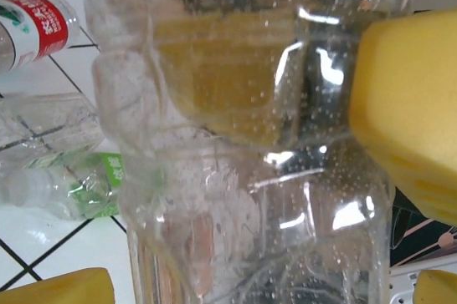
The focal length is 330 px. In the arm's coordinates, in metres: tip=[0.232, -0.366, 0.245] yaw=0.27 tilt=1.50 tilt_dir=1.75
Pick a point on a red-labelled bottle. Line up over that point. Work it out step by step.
Red-labelled bottle: pixel (38, 25)
Going straight down, the gripper lands: below the image
Gap right in the image ≈ -0.159 m
Gap up in the image ≈ 0.299 m
Image right, in the arm's axes = (cos(yaw), sin(yaw)) = (cos(0.27), sin(0.27)) = (0.964, 0.267)
Image up, in the arm's axes = (-sin(yaw), cos(yaw)) = (-0.267, 0.964)
Move = gap right × image right + gap up × image up = -0.159 × (0.964, 0.267) + 0.299 × (-0.267, 0.964) = (-0.233, 0.246) m
Goal = tip + move = (0.232, -0.366) + (-0.233, 0.246) = (-0.001, -0.120) m
Distance to move = √((-0.233)² + 0.246²) = 0.339 m
Lined up to begin with (within 0.02 m)? 0.339 ≥ 0.02, so no
